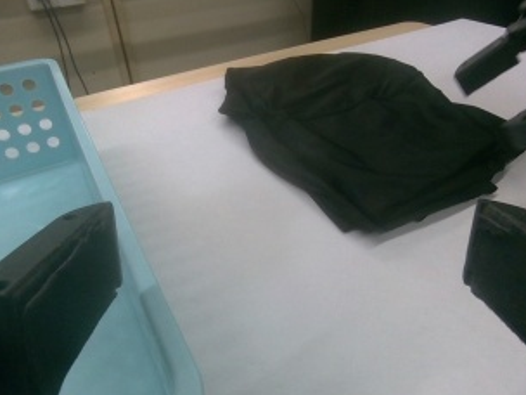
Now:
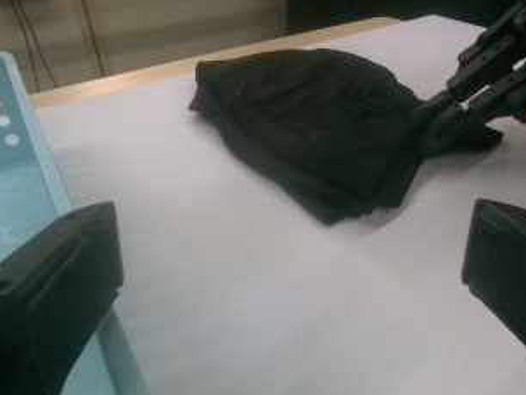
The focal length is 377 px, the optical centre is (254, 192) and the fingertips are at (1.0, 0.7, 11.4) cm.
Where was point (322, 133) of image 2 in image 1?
[350, 136]
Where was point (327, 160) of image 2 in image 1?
[355, 162]
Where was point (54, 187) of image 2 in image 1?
[103, 186]
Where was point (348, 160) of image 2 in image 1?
[376, 162]
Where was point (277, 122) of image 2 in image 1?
[305, 125]
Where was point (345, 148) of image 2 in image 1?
[373, 149]
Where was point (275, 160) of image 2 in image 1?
[303, 162]
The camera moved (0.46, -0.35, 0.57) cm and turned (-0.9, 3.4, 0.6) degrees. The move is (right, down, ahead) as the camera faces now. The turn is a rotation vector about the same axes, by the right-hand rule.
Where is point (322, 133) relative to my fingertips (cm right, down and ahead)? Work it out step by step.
In image 1: (350, 136)
Lens distortion: small
Without the rotation = (350, 136) rotated by (0.9, -3.4, -0.6) degrees = (326, 130)
Parallax in x = 326 − 322 = 4 px, too small to triangulate
Depth ≈ 28.5 cm
Right of the camera = (x − centre x) × depth / focal length = (322 − 254) × 28.5 / 377 = 5.1 cm
Down from the camera = (y − centre y) × depth / focal length = (133 − 192) × 28.5 / 377 = -4.5 cm
Offset = (right, down, depth) − fingertips = (5.1, -4.5, 28.5) − (1.0, 0.7, 11.4) = (4.1, -5.2, 17.1) cm
Is that point where the fingertips would close? no
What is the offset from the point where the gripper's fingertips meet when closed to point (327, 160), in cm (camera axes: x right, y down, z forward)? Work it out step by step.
In image 1: (355, 162)
Lens distortion: small
Without the rotation = (355, 162) rotated by (0.9, -3.4, -0.6) degrees = (331, 156)
Parallax in x = 331 − 327 = 4 px, too small to triangulate
Depth ≈ 26.2 cm
Right of the camera = (x − centre x) × depth / focal length = (327 − 254) × 26.2 / 377 = 5.1 cm
Down from the camera = (y − centre y) × depth / focal length = (160 − 192) × 26.2 / 377 = -2.2 cm
Offset = (right, down, depth) − fingertips = (5.1, -2.2, 26.2) − (1.0, 0.7, 11.4) = (4.1, -2.9, 14.8) cm
Is that point where the fingertips would close? no
